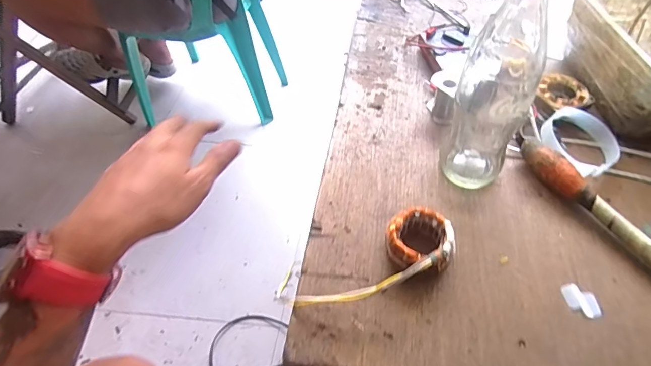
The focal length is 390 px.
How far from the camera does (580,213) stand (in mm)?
456

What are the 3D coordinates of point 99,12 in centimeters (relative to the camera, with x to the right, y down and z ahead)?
(-65.3, -50.2, 119.8)

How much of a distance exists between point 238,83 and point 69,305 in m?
1.716

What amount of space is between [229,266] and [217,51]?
1.080 m

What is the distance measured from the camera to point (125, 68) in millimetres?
1440

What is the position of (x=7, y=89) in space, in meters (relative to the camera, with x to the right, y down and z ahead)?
(-1.115, -0.339, 1.511)

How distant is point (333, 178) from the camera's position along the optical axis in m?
0.512

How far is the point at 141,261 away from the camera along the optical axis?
118.8 centimetres

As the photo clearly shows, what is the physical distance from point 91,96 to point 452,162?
57.20 inches

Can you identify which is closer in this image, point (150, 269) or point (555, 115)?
point (555, 115)

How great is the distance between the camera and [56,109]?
66.71 inches

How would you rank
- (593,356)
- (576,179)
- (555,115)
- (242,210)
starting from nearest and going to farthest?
(593,356)
(576,179)
(555,115)
(242,210)

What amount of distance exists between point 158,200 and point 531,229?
39.9 cm

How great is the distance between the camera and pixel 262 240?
1215 mm

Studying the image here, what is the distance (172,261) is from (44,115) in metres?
0.939

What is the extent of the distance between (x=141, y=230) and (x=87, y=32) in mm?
1237

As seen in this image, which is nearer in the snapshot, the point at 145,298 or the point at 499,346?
the point at 499,346

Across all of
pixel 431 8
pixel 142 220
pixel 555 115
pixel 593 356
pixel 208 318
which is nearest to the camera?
pixel 142 220

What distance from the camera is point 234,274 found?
45.95 inches

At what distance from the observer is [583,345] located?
0.370 meters

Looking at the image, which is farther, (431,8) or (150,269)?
(150,269)

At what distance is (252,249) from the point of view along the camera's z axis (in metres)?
1.206

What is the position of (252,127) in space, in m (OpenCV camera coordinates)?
(-0.277, -0.218, 1.555)
